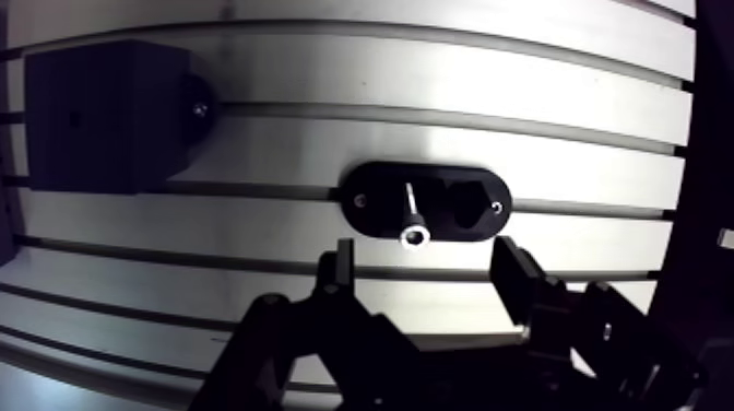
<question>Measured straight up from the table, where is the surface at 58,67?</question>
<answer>0.070 meters</answer>
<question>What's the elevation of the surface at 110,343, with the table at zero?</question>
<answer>0.000 meters</answer>
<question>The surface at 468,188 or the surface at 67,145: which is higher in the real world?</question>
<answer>the surface at 67,145</answer>
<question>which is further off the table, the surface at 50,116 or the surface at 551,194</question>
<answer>the surface at 50,116</answer>
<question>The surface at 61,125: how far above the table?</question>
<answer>0.070 meters</answer>
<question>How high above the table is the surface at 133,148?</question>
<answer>0.069 meters</answer>
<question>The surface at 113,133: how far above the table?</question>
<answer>0.070 meters</answer>
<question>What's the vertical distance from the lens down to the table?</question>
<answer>0.246 meters</answer>
